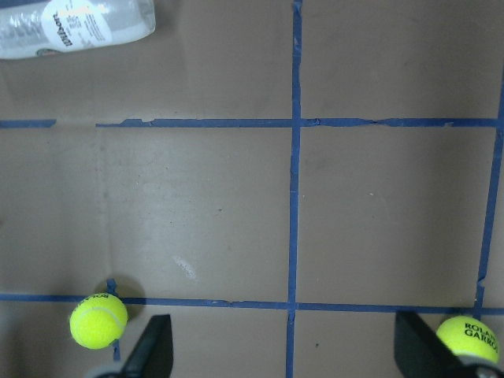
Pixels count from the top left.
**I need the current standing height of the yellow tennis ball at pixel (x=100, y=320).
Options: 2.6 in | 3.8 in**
2.6 in

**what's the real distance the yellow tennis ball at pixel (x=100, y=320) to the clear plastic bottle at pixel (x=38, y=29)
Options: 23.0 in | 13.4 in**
13.4 in

